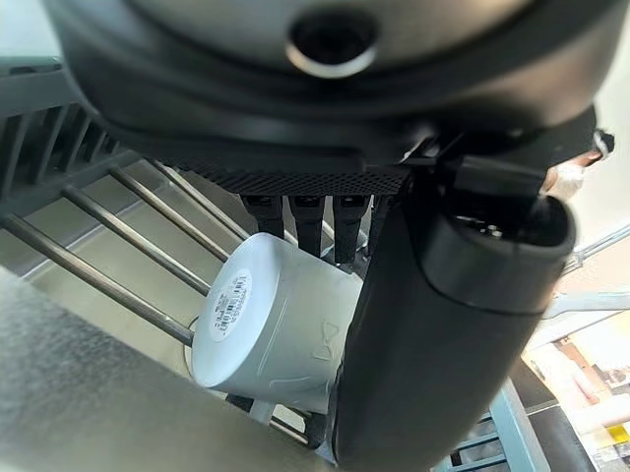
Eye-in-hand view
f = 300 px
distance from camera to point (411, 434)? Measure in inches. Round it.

Around 3 in.

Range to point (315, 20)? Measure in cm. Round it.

That's 4 cm.

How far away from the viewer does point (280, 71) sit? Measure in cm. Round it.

The camera is 4 cm from point (280, 71).

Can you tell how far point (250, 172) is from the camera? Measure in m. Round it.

Somewhere near 0.08 m.

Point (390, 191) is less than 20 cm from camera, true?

Yes.

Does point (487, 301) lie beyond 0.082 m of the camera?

No.

